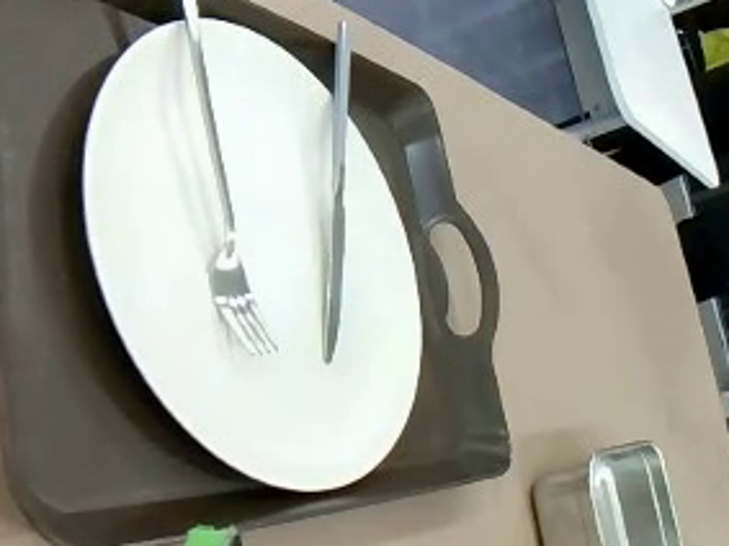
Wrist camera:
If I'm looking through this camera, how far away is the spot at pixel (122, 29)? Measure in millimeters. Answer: Estimated at 471mm.
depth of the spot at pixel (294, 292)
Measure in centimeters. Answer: I'd estimate 51.1cm.
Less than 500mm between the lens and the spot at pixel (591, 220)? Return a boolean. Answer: False
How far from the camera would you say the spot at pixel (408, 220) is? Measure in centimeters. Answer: Approximately 64.3cm.
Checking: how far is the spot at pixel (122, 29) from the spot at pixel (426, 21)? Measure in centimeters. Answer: Estimated: 225.1cm.
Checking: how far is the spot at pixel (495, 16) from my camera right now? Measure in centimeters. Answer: About 308.4cm.
